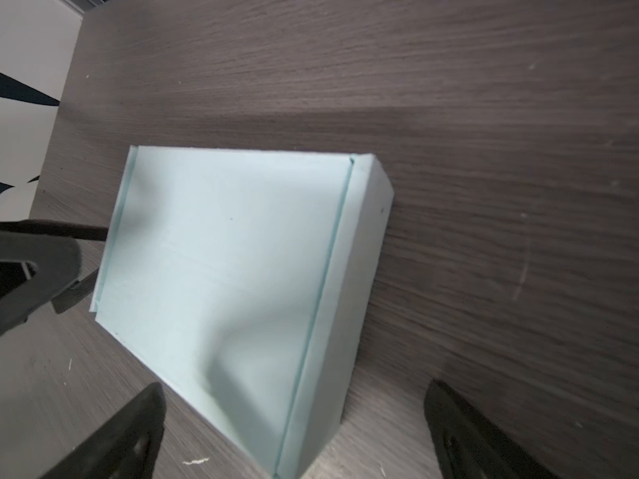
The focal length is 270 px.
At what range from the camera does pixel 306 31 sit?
16.2 cm

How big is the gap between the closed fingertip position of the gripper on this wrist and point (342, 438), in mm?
42

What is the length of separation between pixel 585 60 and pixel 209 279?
0.515ft

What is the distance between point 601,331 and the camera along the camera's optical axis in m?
0.089

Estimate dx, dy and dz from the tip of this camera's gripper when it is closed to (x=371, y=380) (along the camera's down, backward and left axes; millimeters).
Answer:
(5, -22, -30)

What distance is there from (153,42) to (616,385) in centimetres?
37.3

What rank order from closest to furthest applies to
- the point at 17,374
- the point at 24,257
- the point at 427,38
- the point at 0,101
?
the point at 24,257 → the point at 427,38 → the point at 17,374 → the point at 0,101

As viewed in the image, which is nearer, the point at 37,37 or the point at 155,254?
the point at 155,254

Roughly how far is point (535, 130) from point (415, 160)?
4.1 centimetres

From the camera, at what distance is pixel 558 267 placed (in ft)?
0.315

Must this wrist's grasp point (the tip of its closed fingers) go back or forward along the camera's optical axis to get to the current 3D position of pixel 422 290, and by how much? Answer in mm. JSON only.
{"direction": "forward", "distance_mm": 19}

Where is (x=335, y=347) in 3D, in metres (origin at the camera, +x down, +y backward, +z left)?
(0.034, -0.091, -0.005)

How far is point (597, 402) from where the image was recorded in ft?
0.286

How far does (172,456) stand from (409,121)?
22.3cm

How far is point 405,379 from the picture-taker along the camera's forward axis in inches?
4.32

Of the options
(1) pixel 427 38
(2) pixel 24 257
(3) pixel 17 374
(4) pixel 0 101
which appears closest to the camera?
(2) pixel 24 257

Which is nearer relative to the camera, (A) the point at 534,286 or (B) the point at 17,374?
(A) the point at 534,286

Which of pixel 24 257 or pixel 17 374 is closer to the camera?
pixel 24 257

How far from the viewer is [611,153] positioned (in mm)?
95

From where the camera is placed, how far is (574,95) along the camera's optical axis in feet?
0.334

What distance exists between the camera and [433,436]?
9.3 cm

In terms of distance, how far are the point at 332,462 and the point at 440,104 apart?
152 mm

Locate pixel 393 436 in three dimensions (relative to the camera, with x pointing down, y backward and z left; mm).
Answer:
(73, -108, -29)

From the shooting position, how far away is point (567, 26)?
106mm

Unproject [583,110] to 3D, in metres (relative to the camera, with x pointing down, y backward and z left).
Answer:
(-0.041, -0.100, -0.089)

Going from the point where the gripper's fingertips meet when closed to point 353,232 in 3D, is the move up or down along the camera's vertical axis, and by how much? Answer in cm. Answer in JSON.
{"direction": "up", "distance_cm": 5.3}

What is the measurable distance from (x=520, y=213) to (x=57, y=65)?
24.13 inches
